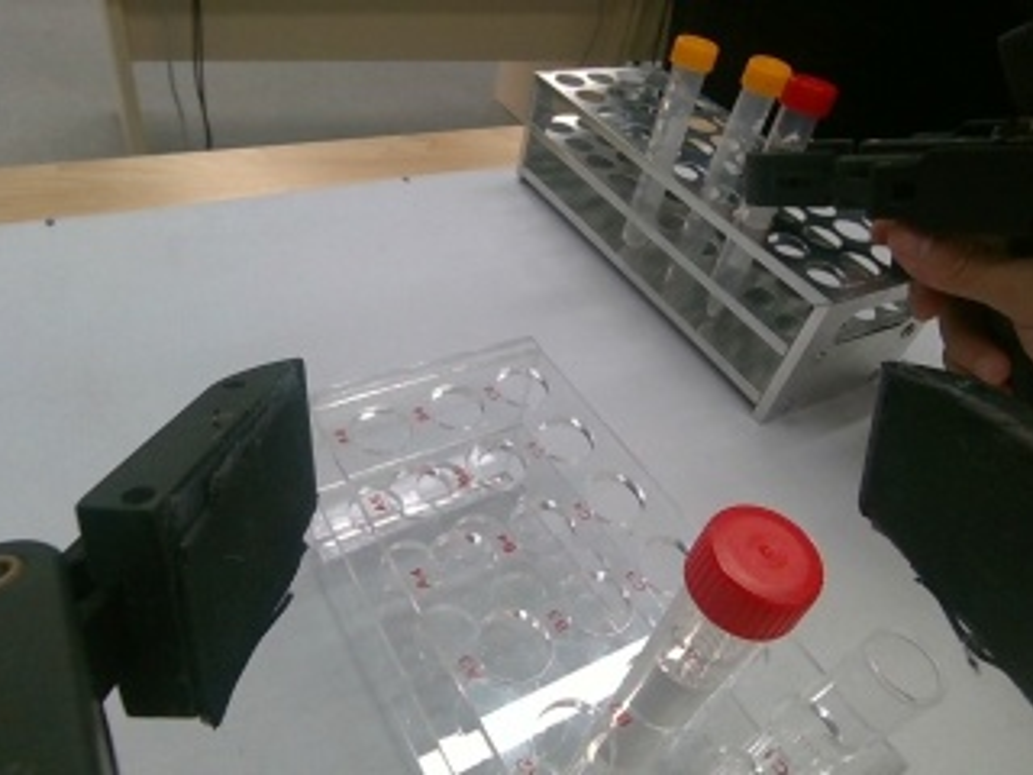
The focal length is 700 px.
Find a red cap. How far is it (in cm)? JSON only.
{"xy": [756, 573], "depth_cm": 11.3}
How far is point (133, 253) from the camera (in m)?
0.348
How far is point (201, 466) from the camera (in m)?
0.069
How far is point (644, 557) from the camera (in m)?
0.184
